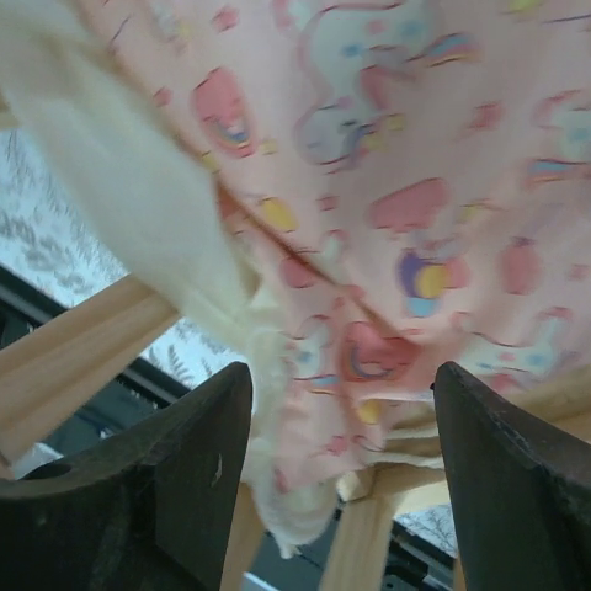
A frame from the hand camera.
For this image, determine the depth of the slat located at (22, 390).
Answer: 144 mm
To get my fingers lined up with the slat located at (22, 390), which way and how far do I move sideways?
Answer: left by 87 mm
